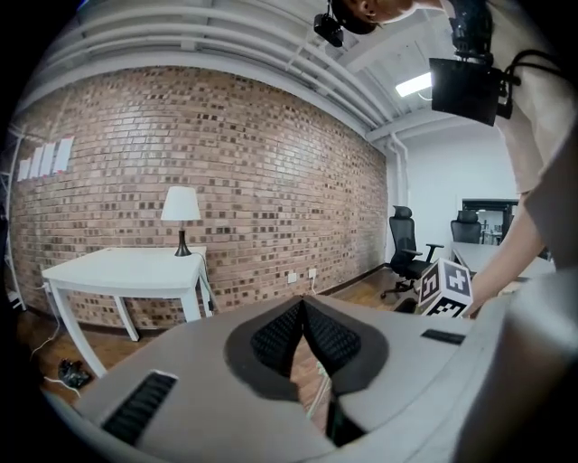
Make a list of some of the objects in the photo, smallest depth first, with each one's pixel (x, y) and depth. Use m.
1. white table lamp: [181, 204], 0.547 m
2. black object: [181, 250], 0.597 m
3. black office chair: [404, 263], 1.201 m

